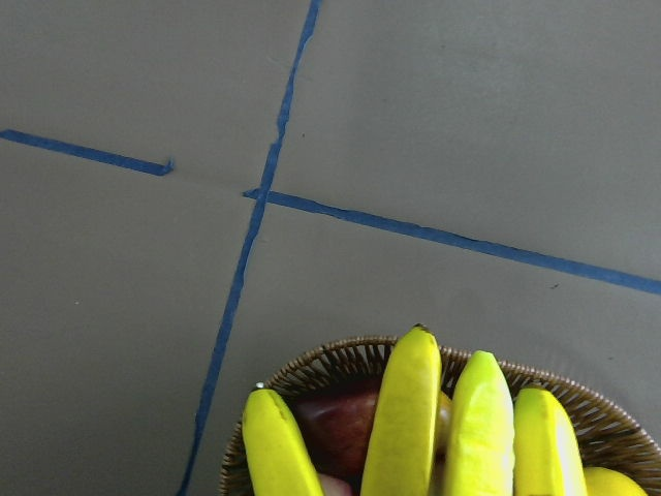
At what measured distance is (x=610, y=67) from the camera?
377 mm

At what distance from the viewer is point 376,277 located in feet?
1.261

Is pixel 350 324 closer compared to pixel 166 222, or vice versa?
pixel 350 324

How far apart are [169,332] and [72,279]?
0.103 meters

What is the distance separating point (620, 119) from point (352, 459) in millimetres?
324

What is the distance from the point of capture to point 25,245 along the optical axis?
43.0 centimetres

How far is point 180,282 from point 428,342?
0.219m

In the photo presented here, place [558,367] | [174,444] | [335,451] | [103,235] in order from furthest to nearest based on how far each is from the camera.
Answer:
1. [103,235]
2. [174,444]
3. [558,367]
4. [335,451]

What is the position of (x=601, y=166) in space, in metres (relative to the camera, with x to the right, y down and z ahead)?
(0.209, -0.062, 0.370)

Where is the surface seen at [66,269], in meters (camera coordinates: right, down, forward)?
(-0.235, 0.020, 0.423)

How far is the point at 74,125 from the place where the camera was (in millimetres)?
436

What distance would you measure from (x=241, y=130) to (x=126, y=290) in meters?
0.170

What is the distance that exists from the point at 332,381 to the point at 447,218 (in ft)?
0.512

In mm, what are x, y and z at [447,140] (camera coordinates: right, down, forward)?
(94, -86, 388)

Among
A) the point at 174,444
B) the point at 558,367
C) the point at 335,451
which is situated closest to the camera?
the point at 335,451

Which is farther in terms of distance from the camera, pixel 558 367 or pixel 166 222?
pixel 166 222

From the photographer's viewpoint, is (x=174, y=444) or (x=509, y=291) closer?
(x=509, y=291)

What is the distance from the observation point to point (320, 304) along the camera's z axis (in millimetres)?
388

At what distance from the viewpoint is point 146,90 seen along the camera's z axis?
43.0 cm

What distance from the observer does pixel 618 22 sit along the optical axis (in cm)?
38.0

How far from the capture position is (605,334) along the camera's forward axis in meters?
0.358

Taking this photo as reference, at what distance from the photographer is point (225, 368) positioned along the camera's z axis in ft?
1.293

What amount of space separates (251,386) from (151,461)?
0.106 m
